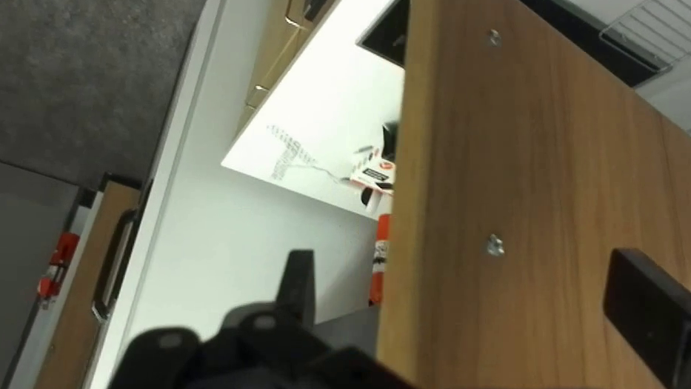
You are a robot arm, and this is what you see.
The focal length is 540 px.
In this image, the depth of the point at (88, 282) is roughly 3.96 m.
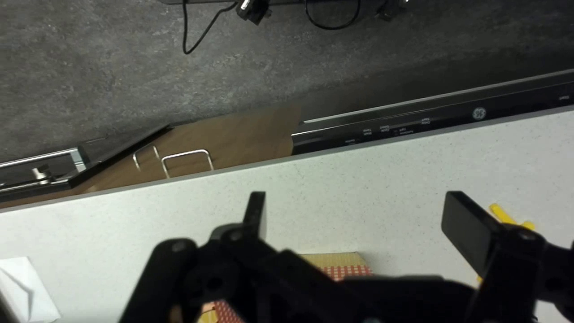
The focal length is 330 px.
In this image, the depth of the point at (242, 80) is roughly 1.37 m.
